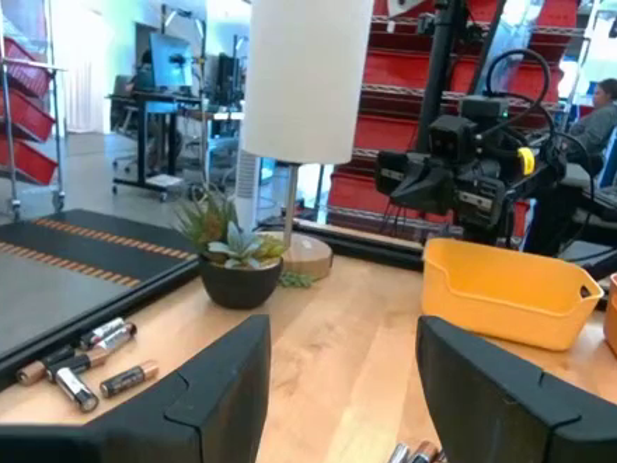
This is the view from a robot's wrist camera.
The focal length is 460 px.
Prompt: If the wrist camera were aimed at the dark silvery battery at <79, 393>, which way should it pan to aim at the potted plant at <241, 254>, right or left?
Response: right

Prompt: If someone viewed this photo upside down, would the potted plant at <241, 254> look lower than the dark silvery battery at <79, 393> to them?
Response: yes

